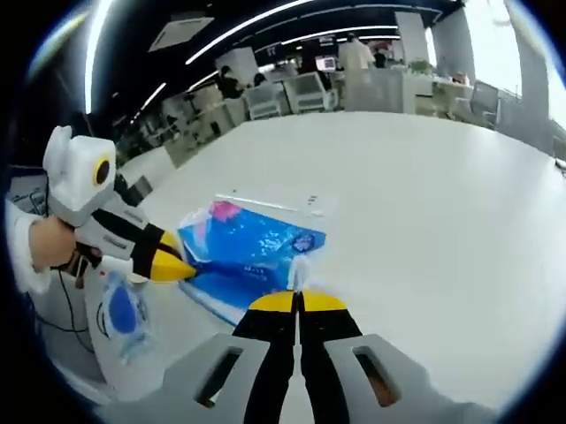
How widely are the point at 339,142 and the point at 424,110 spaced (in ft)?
12.80

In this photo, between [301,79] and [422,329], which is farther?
[301,79]

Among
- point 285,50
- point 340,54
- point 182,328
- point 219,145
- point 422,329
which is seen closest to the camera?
point 422,329

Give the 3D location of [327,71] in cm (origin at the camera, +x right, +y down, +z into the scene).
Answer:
(54.3, -213.8, 236.8)

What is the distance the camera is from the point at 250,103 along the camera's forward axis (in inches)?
104.17

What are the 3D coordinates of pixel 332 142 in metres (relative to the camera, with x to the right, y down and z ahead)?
(0.110, -0.178, 0.492)

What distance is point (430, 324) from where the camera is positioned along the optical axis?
130 mm

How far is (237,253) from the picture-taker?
0.521 feet

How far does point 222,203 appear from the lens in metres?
0.19

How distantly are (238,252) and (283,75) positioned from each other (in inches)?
136.30

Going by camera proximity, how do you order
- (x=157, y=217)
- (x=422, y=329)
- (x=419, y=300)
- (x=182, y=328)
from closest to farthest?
(x=422, y=329)
(x=419, y=300)
(x=182, y=328)
(x=157, y=217)

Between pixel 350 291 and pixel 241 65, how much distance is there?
5.18 metres

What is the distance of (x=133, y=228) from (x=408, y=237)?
330 mm

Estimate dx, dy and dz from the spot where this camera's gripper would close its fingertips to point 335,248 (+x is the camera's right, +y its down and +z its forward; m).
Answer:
(0.046, 0.001, 0.117)

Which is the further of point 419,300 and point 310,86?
point 310,86

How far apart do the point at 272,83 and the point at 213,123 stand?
86.05 inches

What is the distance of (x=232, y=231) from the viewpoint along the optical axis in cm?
17.4

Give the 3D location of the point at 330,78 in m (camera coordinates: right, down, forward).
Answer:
(0.534, -1.860, 2.203)

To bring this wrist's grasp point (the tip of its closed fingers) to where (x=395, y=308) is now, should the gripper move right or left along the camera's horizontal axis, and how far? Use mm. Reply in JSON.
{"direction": "right", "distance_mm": 101}

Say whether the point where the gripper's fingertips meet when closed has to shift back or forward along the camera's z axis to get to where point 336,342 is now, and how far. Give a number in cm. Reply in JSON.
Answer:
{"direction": "back", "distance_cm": 7.2}

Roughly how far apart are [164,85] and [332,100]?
438.7cm

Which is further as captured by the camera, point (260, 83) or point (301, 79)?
point (260, 83)

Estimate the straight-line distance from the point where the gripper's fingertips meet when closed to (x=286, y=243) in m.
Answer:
0.04

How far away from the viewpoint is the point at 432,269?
17.6cm

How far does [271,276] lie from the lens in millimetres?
122

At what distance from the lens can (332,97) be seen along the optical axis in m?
2.20

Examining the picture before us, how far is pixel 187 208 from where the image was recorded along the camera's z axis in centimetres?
42.5
